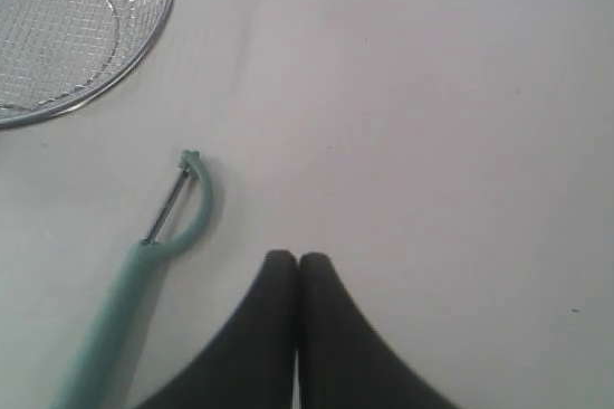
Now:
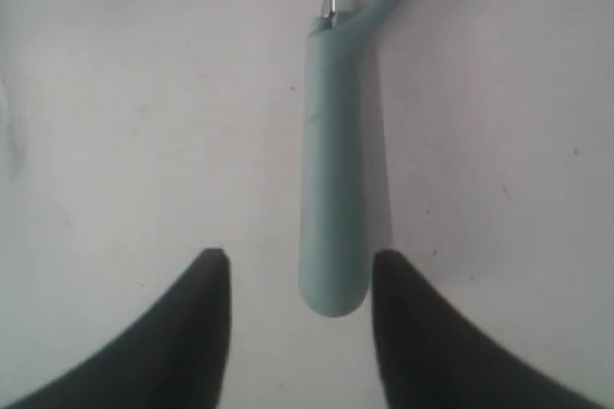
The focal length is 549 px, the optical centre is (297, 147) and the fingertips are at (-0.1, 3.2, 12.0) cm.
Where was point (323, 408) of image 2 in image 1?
out of view
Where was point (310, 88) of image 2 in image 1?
[120, 272]
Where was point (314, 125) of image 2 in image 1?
[111, 291]
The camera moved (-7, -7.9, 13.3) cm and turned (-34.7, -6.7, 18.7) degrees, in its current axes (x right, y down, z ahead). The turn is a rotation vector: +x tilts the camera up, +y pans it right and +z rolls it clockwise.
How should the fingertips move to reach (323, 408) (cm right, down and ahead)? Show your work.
In image 1: out of view, so can't triangulate
Depth by eye ~ 21.4 cm
Right of the camera = (x - centre x) * depth / focal length = (323 - 297) * 21.4 / 549 = 1.0 cm
Down from the camera = (y - centre y) * depth / focal length = (408 - 147) * 21.4 / 549 = 10.2 cm
From the fingertips = (right, down, depth) - fingertips = (1.0, 10.2, 21.4) - (-0.1, 3.2, 12.0) = (1.1, 7.0, 9.4) cm
Between the fingers? no
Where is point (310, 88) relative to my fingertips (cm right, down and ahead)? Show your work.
In image 1: (120, 272)
Lens distortion: small
With the camera's turn undone = (120, 272) rotated by (34.7, 6.7, -18.7) degrees = (180, -24)
Disparity in x = 180 - 310 = -130 px
Pixels from centre = 180 - 297 = -117 px
Depth = (focal length * move right - pixels from centre * move ahead) / disparity = (549 * (-7) - (-117) * 13.3) / (-130) = (-3843 - (-1556.1)) / (-130) = -2286.9 / (-130) = 17.6 cm
Right of the camera = (x - centre x) * depth / focal length = (310 - 297) * 17.6 / 549 = 0.4 cm
Down from the camera = (y - centre y) * depth / focal length = (88 - 147) * 17.6 / 549 = -1.9 cm
From the fingertips = (right, down, depth) - fingertips = (0.4, -1.9, 17.6) - (-0.1, 3.2, 12.0) = (0.5, -5.1, 5.6) cm
Between the fingers? no
